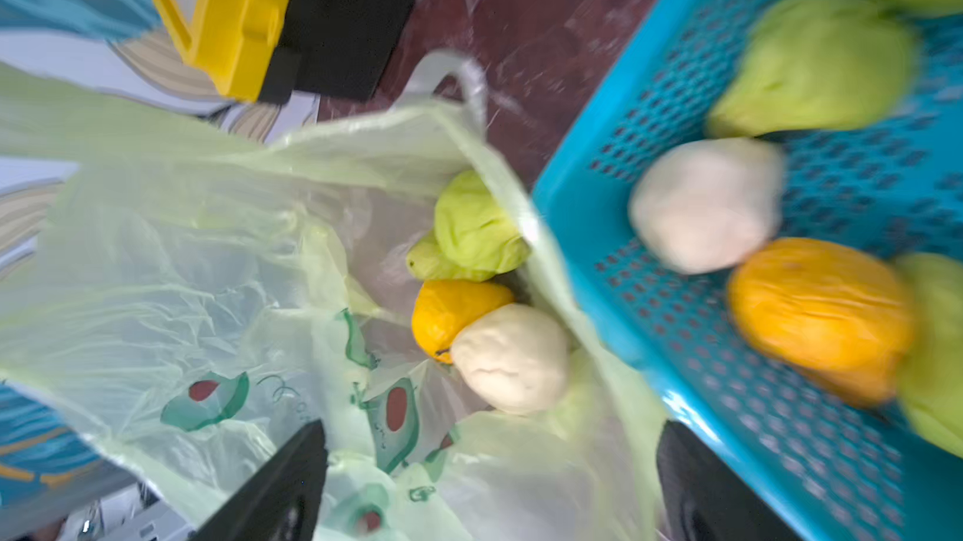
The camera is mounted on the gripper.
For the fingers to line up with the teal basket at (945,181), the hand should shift 9.2 inches right.
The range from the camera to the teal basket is 8.1 inches.
